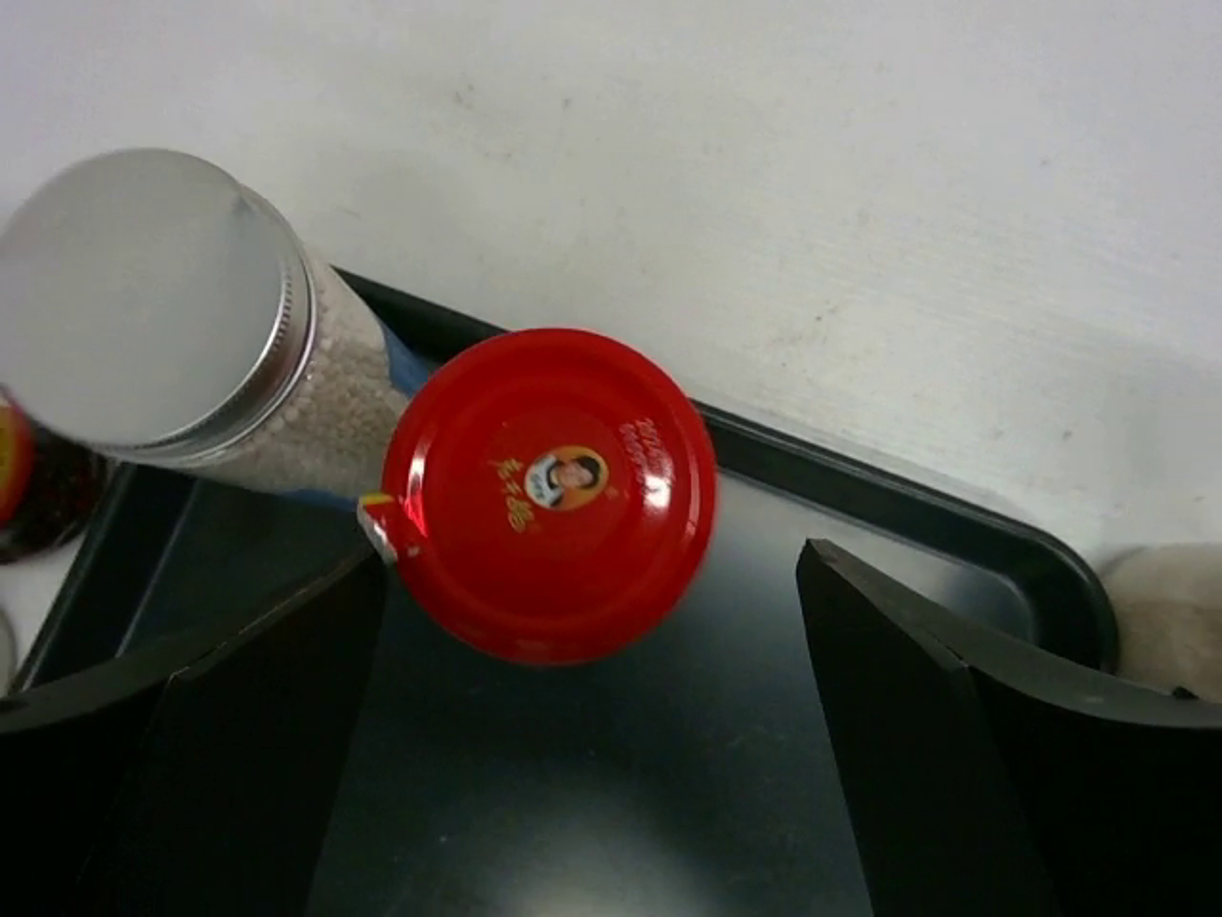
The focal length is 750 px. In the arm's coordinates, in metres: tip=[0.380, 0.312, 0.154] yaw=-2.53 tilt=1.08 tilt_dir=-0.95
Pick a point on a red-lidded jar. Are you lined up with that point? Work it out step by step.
Red-lidded jar: at (541, 514)
Where the gripper would land if lowered vertically: (589, 562)
Offset right in the image ≈ -0.009 m
Offset up in the image ≈ 0.009 m
Image right, in the arm's axes = (cos(yaw), sin(yaw)) = (cos(-2.53), sin(-2.53)) = (-0.819, -0.574)
Image up, in the arm's axes = (-sin(yaw), cos(yaw)) = (0.574, -0.819)
Move = offset right · image right + offset up · image up = -0.009 · (-0.819, -0.574) + 0.009 · (0.574, -0.819) = (0.013, -0.002) m
Goal = tip + move = (0.380, 0.312) + (0.013, -0.002) = (0.393, 0.310) m
Length of the move = √(0.013² + (-0.002)²) = 0.013 m
Lined up (within 0.02 m)? 0.013 < 0.02, so yes
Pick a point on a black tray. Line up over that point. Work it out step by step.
Black tray: at (659, 778)
Where the gripper would land if lowered vertically: (589, 562)
Offset right in the image ≈ 0.017 m
Offset up in the image ≈ -0.066 m
Image right, in the arm's axes = (cos(yaw), sin(yaw)) = (cos(-2.53), sin(-2.53)) = (-0.819, -0.574)
Image up, in the arm's axes = (-sin(yaw), cos(yaw)) = (0.574, -0.819)
Move = offset right · image right + offset up · image up = 0.017 · (-0.819, -0.574) + (-0.066) · (0.574, -0.819) = (-0.052, 0.044) m
Goal = tip + move = (0.380, 0.312) + (-0.052, 0.044) = (0.328, 0.356) m
Length of the move = √((-0.052)² + 0.044²) = 0.068 m
Lined up before moving (within 0.02 m)? 0.068 ≥ 0.02, so no
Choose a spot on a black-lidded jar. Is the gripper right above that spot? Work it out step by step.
Black-lidded jar: at (52, 478)
Where the gripper would land if lowered vertically: (589, 562)
Offset right in the image ≈ -0.188 m
Offset up in the image ≈ 0.039 m
Image right, in the arm's axes = (cos(yaw), sin(yaw)) = (cos(-2.53), sin(-2.53)) = (-0.819, -0.574)
Image up, in the arm's axes = (-sin(yaw), cos(yaw)) = (0.574, -0.819)
Move = offset right · image right + offset up · image up = -0.188 · (-0.819, -0.574) + 0.039 · (0.574, -0.819) = (0.176, 0.076) m
Goal = tip + move = (0.380, 0.312) + (0.176, 0.076) = (0.556, 0.388) m
Length of the move = √(0.176² + 0.076²) = 0.192 m
Lined up (within 0.02 m)? 0.192 ≥ 0.02, so no
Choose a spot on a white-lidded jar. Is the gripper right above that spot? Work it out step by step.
White-lidded jar: at (176, 333)
Where the gripper would land if lowered vertically: (589, 562)
Offset right in the image ≈ -0.074 m
Offset up in the image ≈ 0.041 m
Image right, in the arm's axes = (cos(yaw), sin(yaw)) = (cos(-2.53), sin(-2.53)) = (-0.819, -0.574)
Image up, in the arm's axes = (-sin(yaw), cos(yaw)) = (0.574, -0.819)
Move = offset right · image right + offset up · image up = -0.074 · (-0.819, -0.574) + 0.041 · (0.574, -0.819) = (0.084, 0.009) m
Goal = tip + move = (0.380, 0.312) + (0.084, 0.009) = (0.464, 0.321) m
Length of the move = √(0.084² + 0.009²) = 0.084 m
Lined up (within 0.02 m)? 0.084 ≥ 0.02, so no
